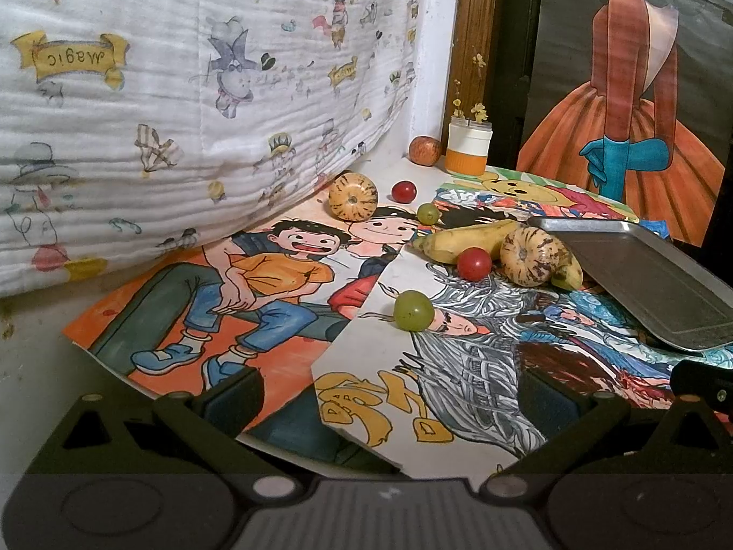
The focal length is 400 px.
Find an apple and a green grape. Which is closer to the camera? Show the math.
Apple: at (425, 151), depth: about 73.9 cm
Green grape: at (412, 311), depth: about 24.3 cm
Depths: 24.3 < 73.9
Closer: green grape
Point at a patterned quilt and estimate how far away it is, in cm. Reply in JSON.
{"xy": [173, 64], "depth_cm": 19.0}
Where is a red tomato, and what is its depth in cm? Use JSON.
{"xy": [474, 263], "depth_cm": 31.7}
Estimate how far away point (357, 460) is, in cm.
15.5
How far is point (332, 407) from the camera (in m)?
0.167
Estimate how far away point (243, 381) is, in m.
0.111
